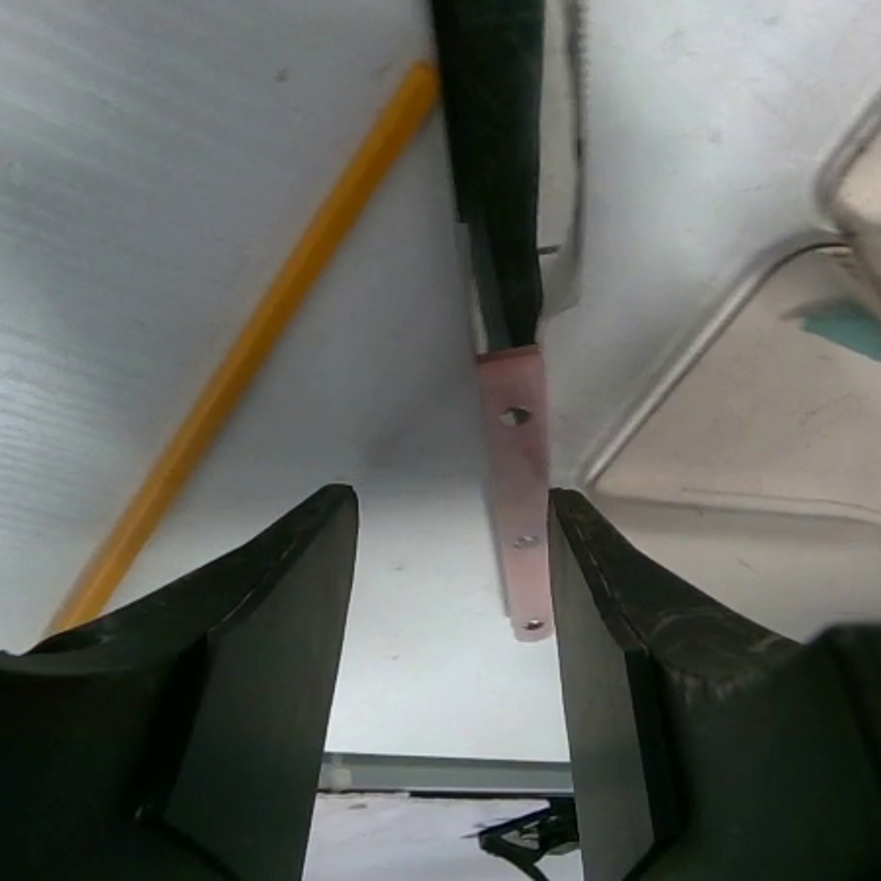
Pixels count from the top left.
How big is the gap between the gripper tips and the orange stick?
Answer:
79mm
